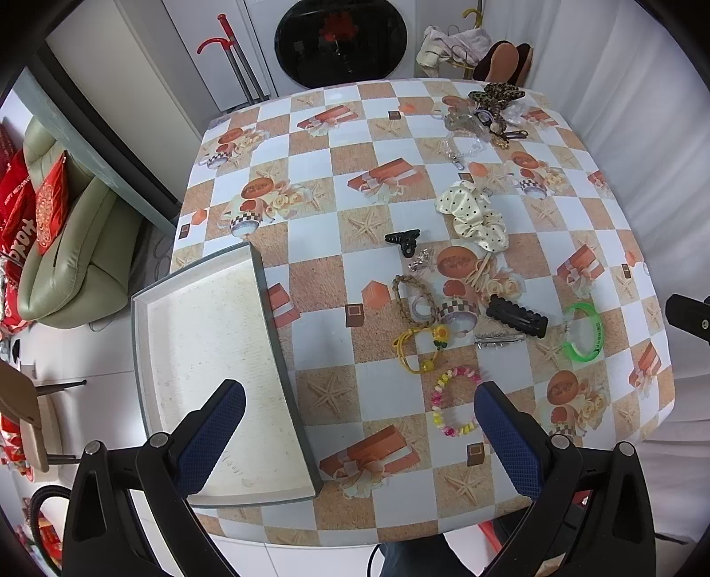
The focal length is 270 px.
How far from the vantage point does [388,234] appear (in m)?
0.31

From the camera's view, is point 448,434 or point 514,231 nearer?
point 448,434

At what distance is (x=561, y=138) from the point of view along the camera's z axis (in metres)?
0.36

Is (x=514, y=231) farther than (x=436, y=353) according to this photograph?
Yes

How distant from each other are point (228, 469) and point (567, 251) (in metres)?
0.52

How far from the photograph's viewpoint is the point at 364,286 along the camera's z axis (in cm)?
30.8

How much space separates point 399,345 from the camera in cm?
27.9

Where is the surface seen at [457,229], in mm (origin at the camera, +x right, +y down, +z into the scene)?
(116, -87, 298)

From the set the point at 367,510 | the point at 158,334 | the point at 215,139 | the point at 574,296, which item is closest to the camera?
the point at 367,510

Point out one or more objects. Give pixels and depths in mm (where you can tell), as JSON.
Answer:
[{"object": "leopard bow", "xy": [496, 95], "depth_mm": 360}, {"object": "yellow flower hair tie", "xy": [420, 349]}, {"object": "black snap clip", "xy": [517, 318], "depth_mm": 274}, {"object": "braided band", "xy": [406, 294]}, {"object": "sofa", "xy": [66, 248]}, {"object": "shallow white tray", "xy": [147, 337], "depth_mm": 309}]

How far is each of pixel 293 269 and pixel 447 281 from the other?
0.598ft

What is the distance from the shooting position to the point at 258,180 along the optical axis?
1.214 ft

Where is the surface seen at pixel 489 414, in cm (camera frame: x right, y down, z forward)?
(5.0, 4.2, 8.9)

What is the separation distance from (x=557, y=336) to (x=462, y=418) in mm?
157

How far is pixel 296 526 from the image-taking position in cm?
22.9

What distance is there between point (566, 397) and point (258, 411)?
0.36 meters

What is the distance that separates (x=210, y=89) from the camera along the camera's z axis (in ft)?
2.41

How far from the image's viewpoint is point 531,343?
0.890 ft
